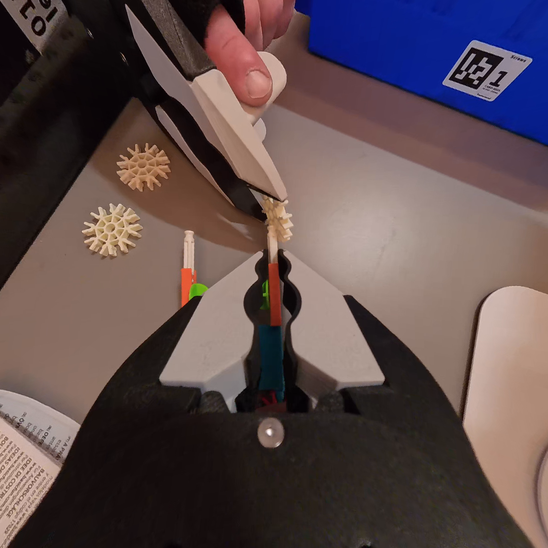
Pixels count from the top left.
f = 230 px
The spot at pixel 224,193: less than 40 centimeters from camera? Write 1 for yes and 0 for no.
1
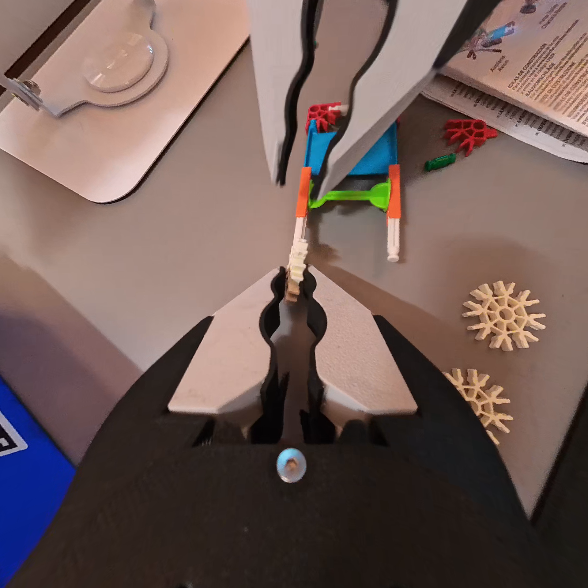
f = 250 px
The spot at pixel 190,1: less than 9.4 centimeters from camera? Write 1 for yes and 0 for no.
0
